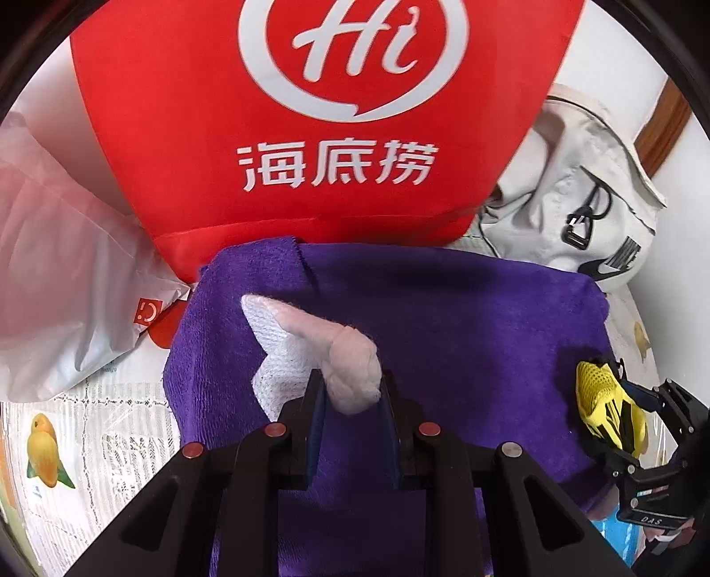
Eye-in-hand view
Estimate the distance between the camera and the white cloth at 311,351. (Unit: centimetres) Return JSON.

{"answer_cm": 10.8}

Using depth, how far is the purple towel at 466,333 from the white cloth at 311,351 (centimetres)? Return JSON.

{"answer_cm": 12.5}

Please tell me the depth of the purple towel at 466,333 as seen from the camera. (Unit: centimetres) Return JSON.

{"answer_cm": 18.4}

Looking at this photo, what's the depth of pixel 464,253 (centimetres)? Return JSON.

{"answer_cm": 17.6}

